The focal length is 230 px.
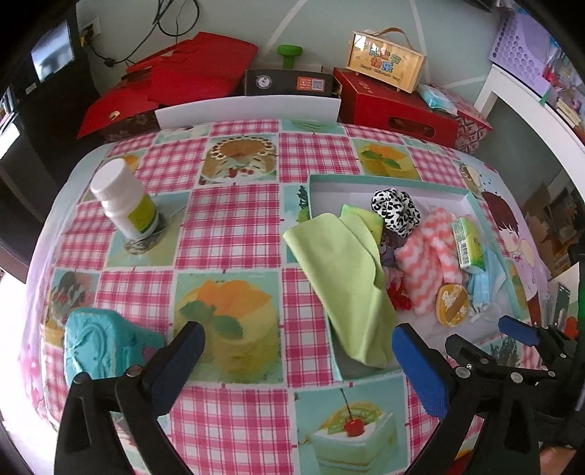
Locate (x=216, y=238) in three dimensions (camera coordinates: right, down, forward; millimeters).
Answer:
(-94, -23, 253)

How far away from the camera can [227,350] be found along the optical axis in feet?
0.65

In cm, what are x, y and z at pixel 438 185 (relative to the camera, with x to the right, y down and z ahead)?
(22.2, -11.3, 28.7)

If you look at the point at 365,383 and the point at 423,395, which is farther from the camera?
the point at 365,383

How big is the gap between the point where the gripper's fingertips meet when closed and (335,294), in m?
0.07

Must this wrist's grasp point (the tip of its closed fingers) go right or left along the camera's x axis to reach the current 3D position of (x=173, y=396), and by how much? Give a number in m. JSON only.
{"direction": "left", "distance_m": 0.049}

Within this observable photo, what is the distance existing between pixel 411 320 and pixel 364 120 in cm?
45.0

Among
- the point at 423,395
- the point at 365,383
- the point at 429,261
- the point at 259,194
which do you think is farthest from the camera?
the point at 259,194

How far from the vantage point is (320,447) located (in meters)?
0.16

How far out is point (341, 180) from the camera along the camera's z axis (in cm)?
27.5

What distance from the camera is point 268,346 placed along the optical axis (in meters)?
0.20

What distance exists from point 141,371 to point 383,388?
0.702 feet

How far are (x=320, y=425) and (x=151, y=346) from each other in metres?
0.17

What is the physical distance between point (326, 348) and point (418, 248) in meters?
0.14

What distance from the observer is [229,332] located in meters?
0.21

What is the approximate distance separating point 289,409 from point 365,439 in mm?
86

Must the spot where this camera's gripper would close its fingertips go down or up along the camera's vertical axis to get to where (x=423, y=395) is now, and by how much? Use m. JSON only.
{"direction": "down", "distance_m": 0.020}

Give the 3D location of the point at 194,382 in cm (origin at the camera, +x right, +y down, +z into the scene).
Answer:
(-10.1, 12.4, 18.1)

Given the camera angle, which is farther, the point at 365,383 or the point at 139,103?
the point at 139,103

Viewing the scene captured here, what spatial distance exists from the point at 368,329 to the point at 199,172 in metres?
0.30

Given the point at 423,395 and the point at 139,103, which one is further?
the point at 139,103

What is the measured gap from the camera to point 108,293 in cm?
20.8

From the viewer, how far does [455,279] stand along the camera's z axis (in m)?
0.21

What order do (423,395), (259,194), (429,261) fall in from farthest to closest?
1. (259,194)
2. (429,261)
3. (423,395)

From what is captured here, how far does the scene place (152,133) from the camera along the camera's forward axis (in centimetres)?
34.3

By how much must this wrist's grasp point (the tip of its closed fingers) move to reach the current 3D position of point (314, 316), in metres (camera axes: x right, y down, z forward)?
(0.019, 0.024, 0.089)

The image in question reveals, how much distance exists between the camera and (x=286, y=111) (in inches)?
15.59
